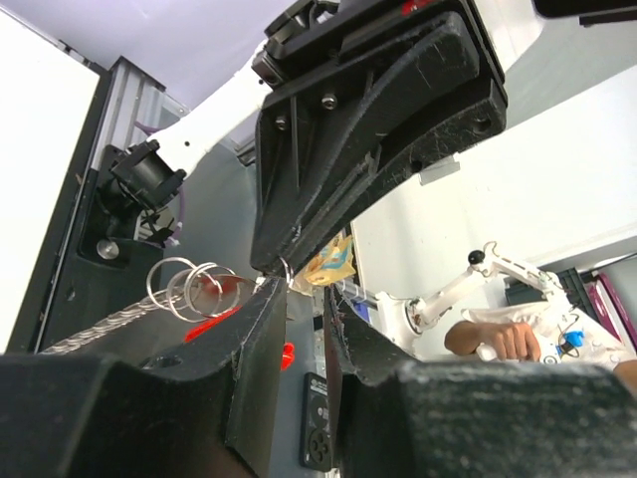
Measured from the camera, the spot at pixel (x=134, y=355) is 20.5 inches away.
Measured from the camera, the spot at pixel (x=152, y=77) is 29.2 inches away.
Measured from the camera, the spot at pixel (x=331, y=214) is 6.5 inches away.
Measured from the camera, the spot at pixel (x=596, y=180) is 79.5 inches away.
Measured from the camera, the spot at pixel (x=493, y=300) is 77.0 inches away.
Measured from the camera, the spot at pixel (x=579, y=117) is 86.0 inches away.
